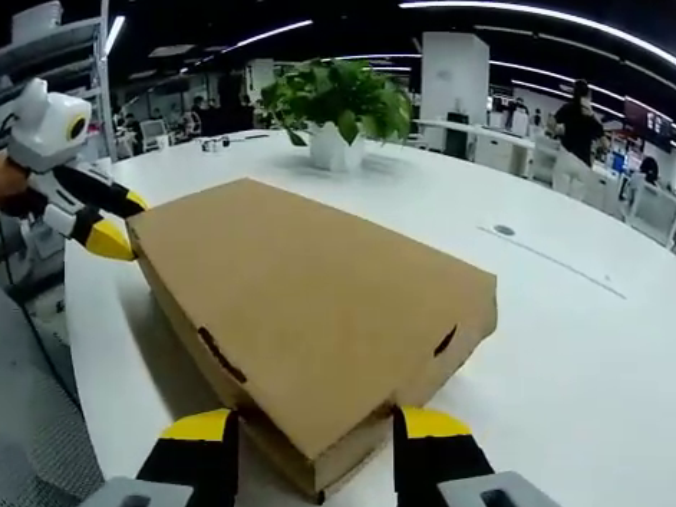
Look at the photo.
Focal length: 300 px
1. How distant is the spot at 528,175 from the plant near 340,105?
roughly 288.9 cm
2. what is distance between the spot at 490,408 and the spot at 254,487
It's about 17.3 cm.
3. Looking at this photo, what's the depth of the spot at 490,408?
That's 18.5 cm.
4. For this image, determine the depth of the plant near 340,105.
I'd estimate 61.7 cm.
5. From where this photo was taken, how far away is the spot at 88,147?
Estimated at 152.9 cm.
6. The spot at 254,487 and the spot at 528,175: which of them is farther from the lens?
The spot at 528,175, by depth.
7. I want to know how far the spot at 432,404 is from the camera.
19.1 cm or so.
